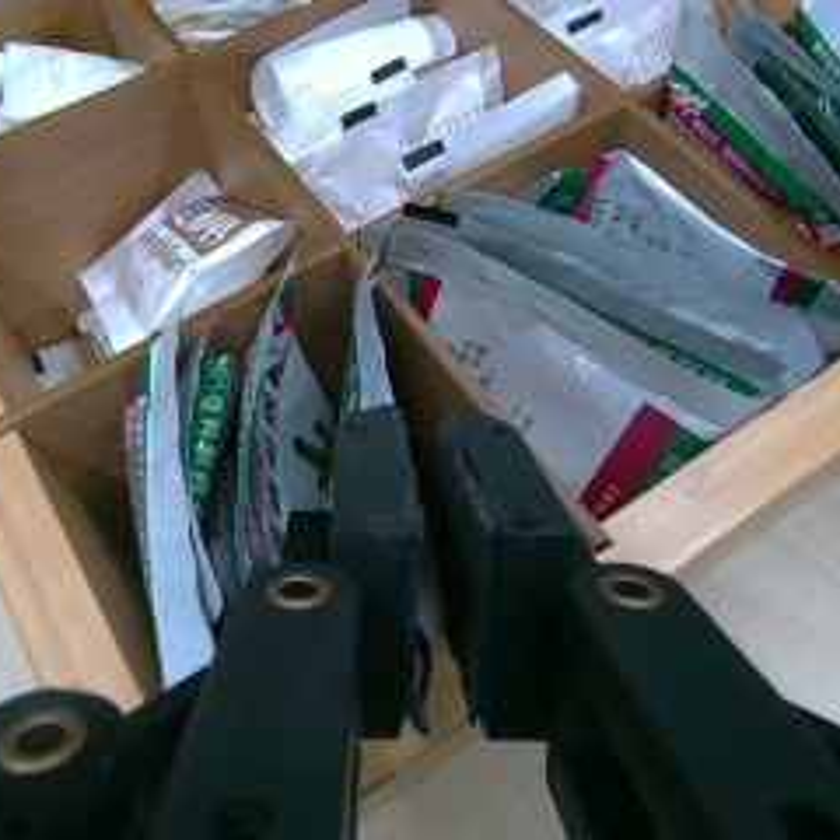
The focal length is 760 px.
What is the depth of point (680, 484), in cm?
11.7
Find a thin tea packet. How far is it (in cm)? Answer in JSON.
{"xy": [726, 113], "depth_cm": 15.1}
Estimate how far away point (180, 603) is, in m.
0.100
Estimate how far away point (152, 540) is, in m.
0.107
